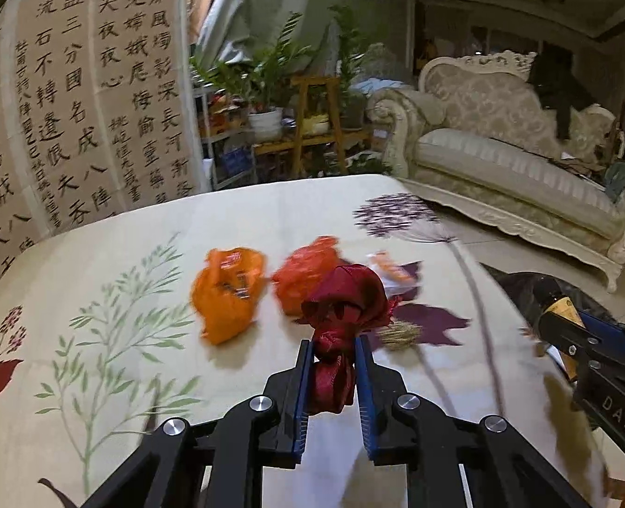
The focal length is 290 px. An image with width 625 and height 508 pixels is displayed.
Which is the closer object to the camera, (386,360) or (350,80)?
(386,360)

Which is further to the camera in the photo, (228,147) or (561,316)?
(228,147)

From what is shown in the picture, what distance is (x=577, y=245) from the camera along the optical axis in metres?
1.05

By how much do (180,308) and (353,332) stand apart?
179 mm

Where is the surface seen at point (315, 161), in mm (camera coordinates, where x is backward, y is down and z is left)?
(-1366, -455, -13)

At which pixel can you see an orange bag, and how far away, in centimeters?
(230, 291), 20.2 centimeters

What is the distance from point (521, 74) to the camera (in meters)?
1.31

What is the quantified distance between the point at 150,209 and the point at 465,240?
1.45 m

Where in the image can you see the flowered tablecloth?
(111, 300)

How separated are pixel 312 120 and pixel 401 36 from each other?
149.95 inches

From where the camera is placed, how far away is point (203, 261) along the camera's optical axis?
286 millimetres

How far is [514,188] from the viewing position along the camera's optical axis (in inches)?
45.97

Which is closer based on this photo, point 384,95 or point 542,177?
point 542,177

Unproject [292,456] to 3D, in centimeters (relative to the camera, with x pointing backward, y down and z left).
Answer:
(-6.1, 5.2, 0.6)

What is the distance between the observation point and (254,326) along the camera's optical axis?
0.21 m

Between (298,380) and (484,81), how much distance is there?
2242 mm

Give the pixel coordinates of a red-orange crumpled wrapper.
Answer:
(304,270)

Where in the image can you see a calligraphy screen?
(64,119)

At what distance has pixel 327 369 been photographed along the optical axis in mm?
105

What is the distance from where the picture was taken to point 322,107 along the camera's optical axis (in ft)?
3.87

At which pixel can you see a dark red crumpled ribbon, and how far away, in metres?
[346,304], 0.122 metres

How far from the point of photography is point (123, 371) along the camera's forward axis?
177 millimetres
